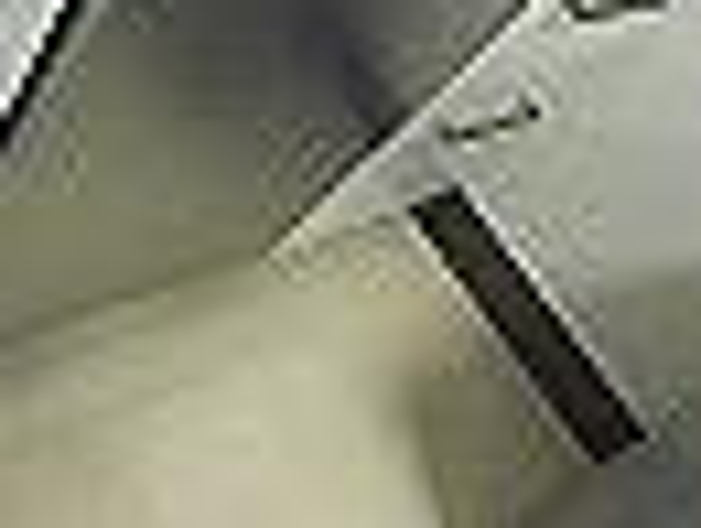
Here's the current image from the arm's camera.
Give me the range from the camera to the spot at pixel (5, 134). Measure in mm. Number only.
665
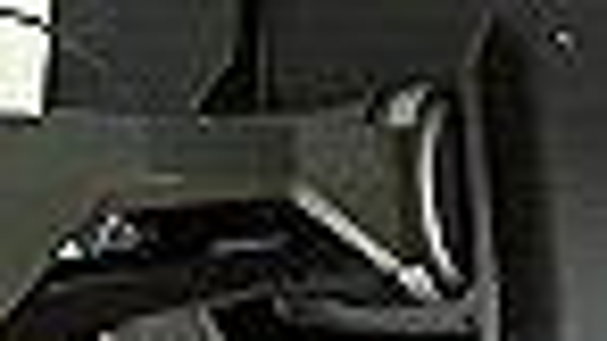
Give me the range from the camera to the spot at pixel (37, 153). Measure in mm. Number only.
218
